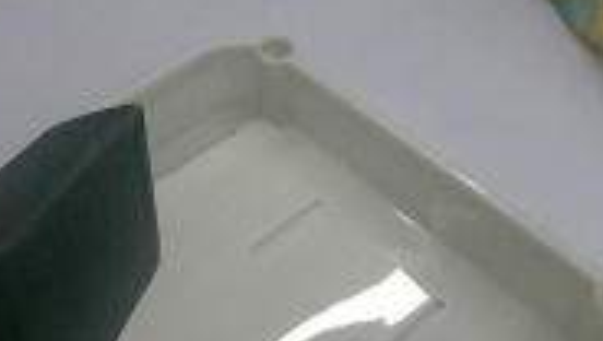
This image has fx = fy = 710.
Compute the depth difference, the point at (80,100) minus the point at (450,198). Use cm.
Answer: around 8.7 centimeters
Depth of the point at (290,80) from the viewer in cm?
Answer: around 29.4 centimeters
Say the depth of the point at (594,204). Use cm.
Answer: around 27.7 centimeters
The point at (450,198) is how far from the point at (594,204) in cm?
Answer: around 7.0 centimeters
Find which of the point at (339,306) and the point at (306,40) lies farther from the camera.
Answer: the point at (306,40)
